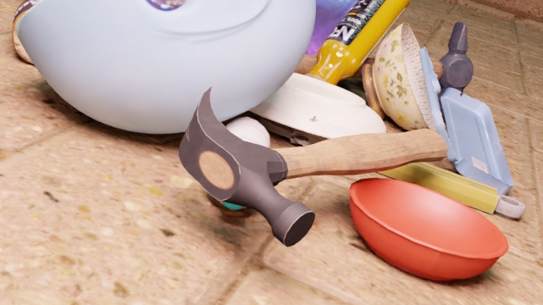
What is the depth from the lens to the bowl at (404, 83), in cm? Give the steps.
Edge pixels: (397, 26), (419, 129)
Actual size across the view ~ 12.8 cm
Apparent size = sqrt((419 - 397)**2 + (129 - 26)**2) = 105 px
Focal length ~ 780 px
Distance from the camera = focal length * actual size / apparent size = 780 * 12.8 / 105 = 95.1 cm
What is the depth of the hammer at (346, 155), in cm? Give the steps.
Edge pixels: (194, 112), (445, 157)
Actual size across the view ~ 19.9 cm
Apparent size = sqrt((445 - 194)**2 + (157 - 112)**2) = 255 px
Distance from the camera = focal length * actual size / apparent size = 780 * 19.9 / 255 = 60.9 cm
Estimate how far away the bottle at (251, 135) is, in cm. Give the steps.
Edge pixels: (246, 116), (240, 210)
Actual size across the view ~ 7.5 cm
Apparent size = sqrt((246 - 240)**2 + (210 - 116)**2) = 94 px
Distance from the camera = focal length * actual size / apparent size = 780 * 7.5 / 94 = 62.2 cm
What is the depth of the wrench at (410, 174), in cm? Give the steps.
Edge pixels: (258, 118), (524, 214)
Actual size across the view ~ 28.2 cm
Apparent size = sqrt((524 - 258)**2 + (214 - 118)**2) = 283 px
Distance from the camera = focal length * actual size / apparent size = 780 * 28.2 / 283 = 77.7 cm
